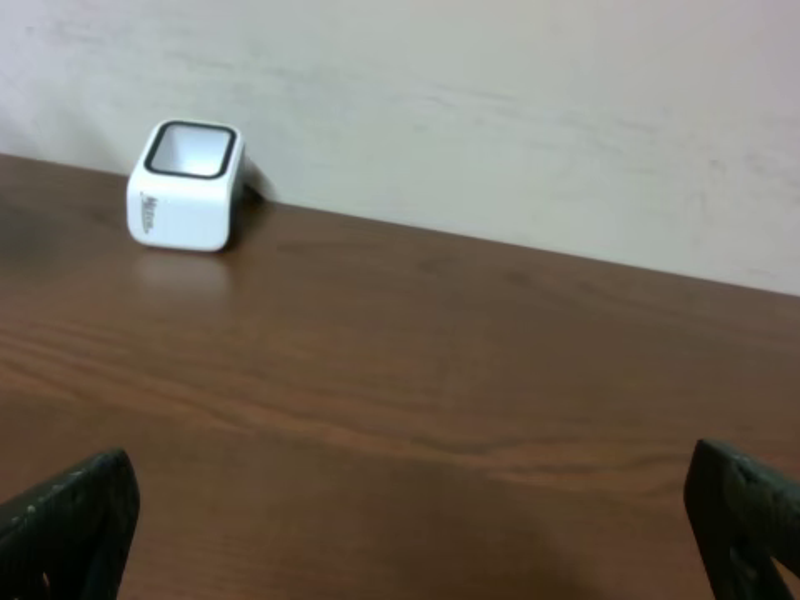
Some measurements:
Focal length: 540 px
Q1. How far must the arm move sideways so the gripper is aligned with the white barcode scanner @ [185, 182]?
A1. 18.9 centimetres left

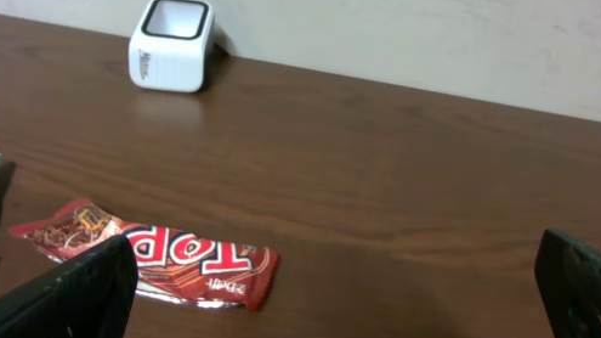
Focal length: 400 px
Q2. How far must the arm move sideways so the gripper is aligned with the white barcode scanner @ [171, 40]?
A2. 18.9 centimetres left

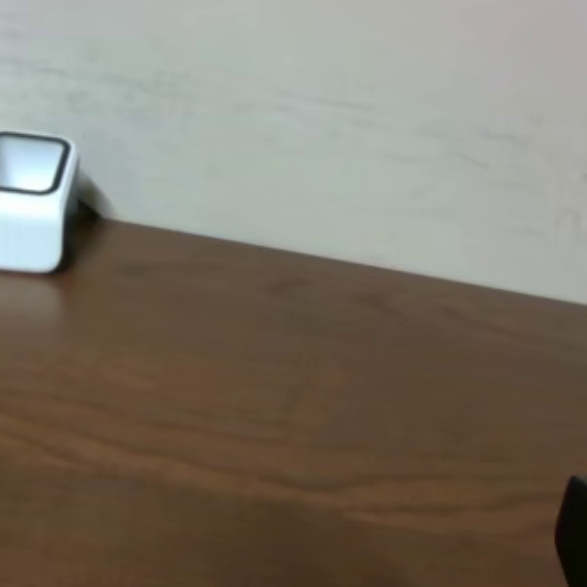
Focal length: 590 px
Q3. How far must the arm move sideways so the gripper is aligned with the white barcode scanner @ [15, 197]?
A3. 18.9 centimetres left

